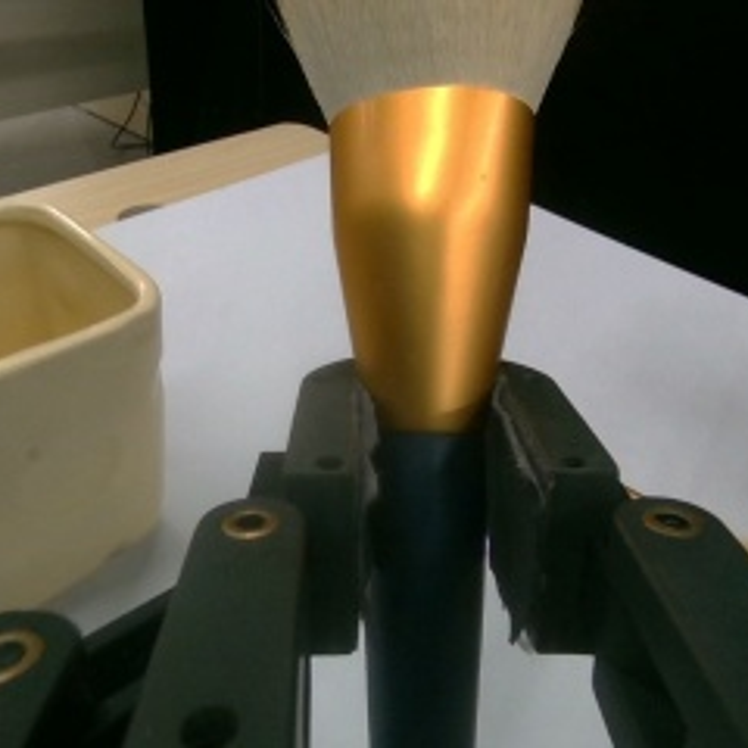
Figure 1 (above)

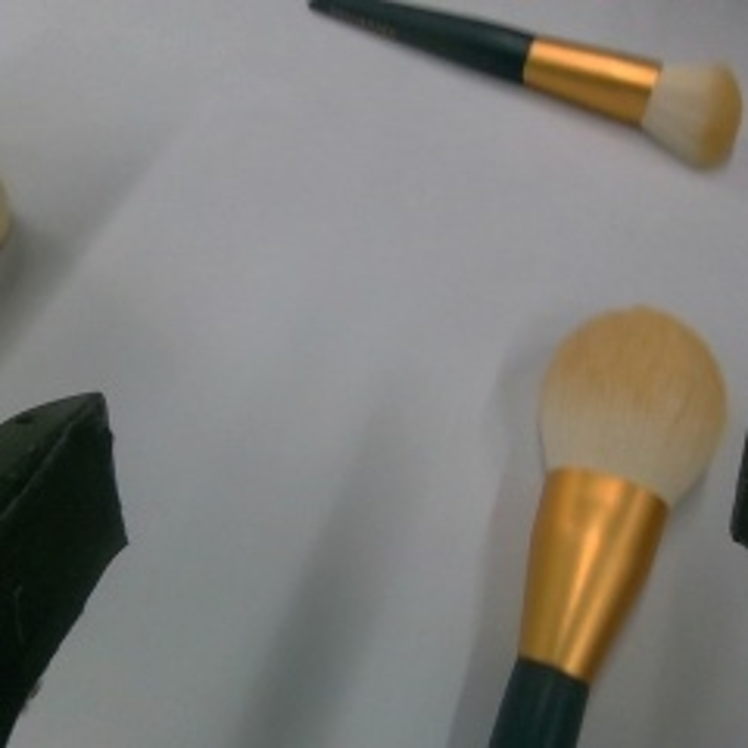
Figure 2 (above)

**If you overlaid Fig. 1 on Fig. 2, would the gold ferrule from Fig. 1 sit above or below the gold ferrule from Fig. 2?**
Above.

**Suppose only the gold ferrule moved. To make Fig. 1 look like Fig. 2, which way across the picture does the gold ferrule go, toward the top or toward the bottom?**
Toward the bottom.

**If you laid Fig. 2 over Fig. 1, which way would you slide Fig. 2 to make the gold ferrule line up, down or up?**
Up.

